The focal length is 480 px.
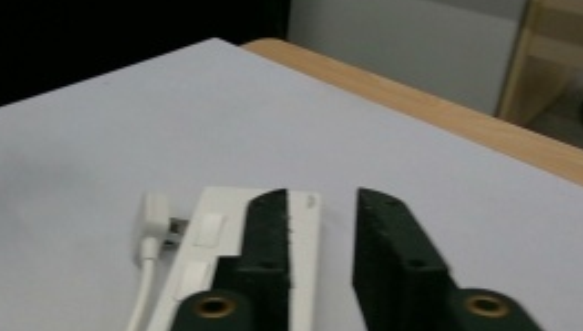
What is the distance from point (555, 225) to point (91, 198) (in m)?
0.351

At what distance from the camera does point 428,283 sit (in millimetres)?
76

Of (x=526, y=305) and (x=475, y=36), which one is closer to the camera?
(x=526, y=305)

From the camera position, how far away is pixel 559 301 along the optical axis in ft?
0.960

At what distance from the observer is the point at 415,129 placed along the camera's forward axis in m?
0.466

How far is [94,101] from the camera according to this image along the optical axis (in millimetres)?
518

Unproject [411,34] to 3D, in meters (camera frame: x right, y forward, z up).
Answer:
(0.377, 1.558, 0.411)

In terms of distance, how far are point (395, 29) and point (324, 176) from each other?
1292 millimetres

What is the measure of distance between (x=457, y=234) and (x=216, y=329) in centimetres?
30.7

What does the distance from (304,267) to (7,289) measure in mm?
189

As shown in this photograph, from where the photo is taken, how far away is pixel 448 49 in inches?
59.69

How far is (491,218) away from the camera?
358 millimetres

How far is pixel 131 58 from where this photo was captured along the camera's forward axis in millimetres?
1273

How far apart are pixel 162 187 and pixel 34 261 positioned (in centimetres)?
10.9

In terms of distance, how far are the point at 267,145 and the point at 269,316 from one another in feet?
1.206

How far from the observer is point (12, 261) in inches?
12.49

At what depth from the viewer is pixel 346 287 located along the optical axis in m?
0.300

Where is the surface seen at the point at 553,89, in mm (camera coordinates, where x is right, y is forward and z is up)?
(948, 1781, 271)

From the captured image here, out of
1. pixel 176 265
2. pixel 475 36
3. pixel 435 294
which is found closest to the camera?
pixel 435 294

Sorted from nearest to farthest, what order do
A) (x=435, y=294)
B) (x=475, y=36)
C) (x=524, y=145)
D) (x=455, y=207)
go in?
(x=435, y=294) → (x=455, y=207) → (x=524, y=145) → (x=475, y=36)

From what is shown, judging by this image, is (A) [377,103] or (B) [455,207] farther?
(A) [377,103]

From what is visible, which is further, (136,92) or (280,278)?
(136,92)

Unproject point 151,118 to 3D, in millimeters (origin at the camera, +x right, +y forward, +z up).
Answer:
(-140, 484, 46)
